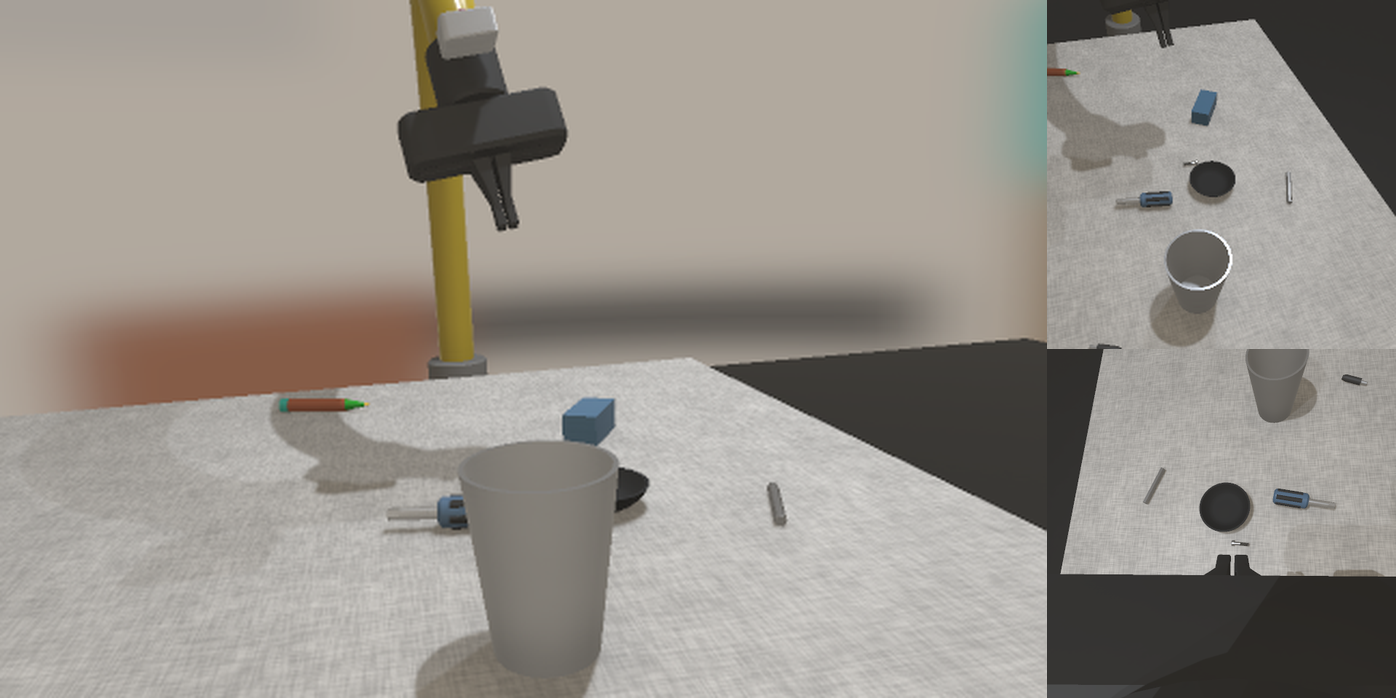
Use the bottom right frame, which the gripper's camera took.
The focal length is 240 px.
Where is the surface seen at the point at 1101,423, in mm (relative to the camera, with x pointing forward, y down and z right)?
(498, -204, -243)

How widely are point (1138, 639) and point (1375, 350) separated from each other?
58.4 cm

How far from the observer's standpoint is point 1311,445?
1.315ft

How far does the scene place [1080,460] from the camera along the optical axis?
5.519 feet

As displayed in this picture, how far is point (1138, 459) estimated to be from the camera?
46.1 centimetres

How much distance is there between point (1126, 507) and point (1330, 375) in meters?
0.442

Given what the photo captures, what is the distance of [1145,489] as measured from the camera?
1.453ft

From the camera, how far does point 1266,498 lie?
1.295 feet

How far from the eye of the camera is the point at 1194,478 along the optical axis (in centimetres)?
42.9

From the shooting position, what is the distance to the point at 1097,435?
0.493m

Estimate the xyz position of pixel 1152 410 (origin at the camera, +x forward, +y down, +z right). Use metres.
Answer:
(0.482, -0.224, -0.135)

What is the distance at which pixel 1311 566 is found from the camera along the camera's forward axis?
356 millimetres

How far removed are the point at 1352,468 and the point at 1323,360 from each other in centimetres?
22.4

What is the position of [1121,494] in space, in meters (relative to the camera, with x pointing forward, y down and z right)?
(0.450, -0.053, -0.184)

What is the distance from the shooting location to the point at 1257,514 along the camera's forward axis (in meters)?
0.391

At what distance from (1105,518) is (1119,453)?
0.428 feet

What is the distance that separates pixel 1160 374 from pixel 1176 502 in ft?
0.936

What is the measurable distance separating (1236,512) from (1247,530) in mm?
35
